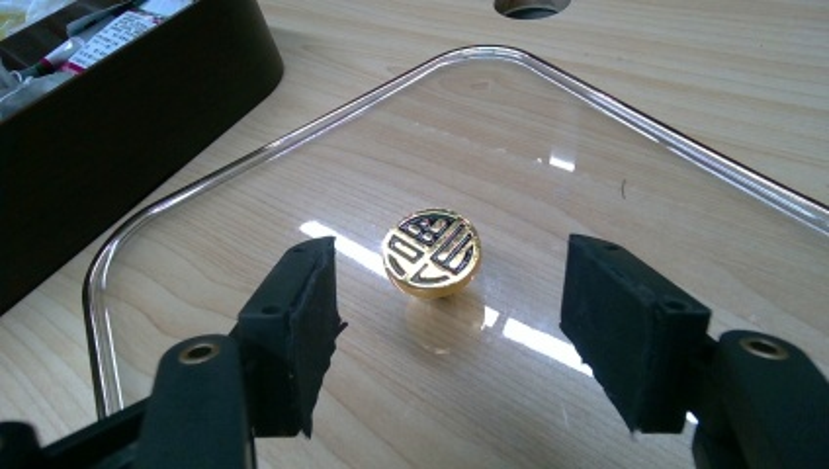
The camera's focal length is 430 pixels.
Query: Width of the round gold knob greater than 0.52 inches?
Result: yes
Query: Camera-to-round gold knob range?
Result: 5.6 inches
